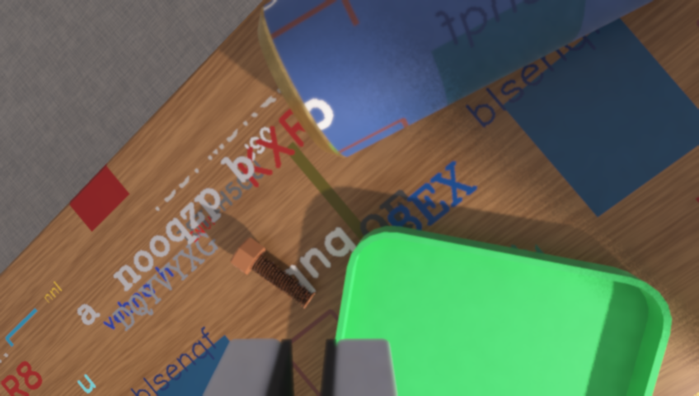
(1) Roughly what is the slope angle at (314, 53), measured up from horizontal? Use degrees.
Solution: 3 deg
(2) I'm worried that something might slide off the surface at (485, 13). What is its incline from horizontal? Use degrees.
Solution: 25 deg
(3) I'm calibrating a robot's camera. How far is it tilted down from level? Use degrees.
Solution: 78 deg
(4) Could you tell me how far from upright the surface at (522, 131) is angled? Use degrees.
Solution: 90 deg
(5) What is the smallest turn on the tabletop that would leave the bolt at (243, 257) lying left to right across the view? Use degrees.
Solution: 34 deg
